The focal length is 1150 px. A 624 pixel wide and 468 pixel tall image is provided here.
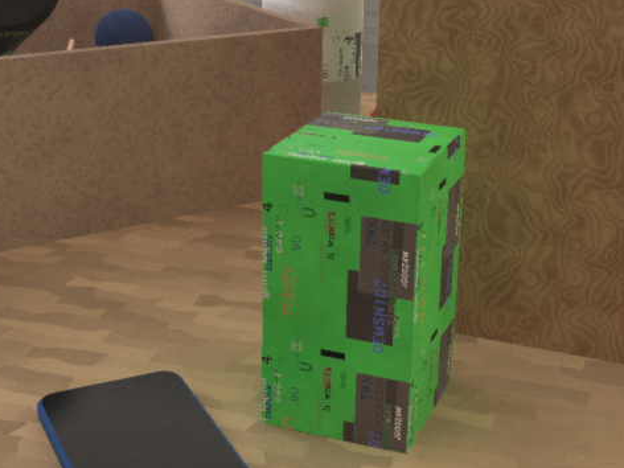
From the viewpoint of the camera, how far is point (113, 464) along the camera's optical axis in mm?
488

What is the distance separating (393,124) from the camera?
530mm

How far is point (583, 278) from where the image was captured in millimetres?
584

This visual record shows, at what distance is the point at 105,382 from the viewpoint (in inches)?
21.77

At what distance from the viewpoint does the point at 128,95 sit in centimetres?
73.5

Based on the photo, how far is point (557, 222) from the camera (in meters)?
0.580

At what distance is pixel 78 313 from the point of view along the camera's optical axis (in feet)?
2.105

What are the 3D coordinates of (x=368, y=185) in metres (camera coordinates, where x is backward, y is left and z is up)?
(-0.473, -0.023, 0.020)

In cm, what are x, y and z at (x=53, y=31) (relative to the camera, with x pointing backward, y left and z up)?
(-95.8, 21.4, 16.8)

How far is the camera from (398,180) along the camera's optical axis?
467mm

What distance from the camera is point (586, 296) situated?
58.7 centimetres
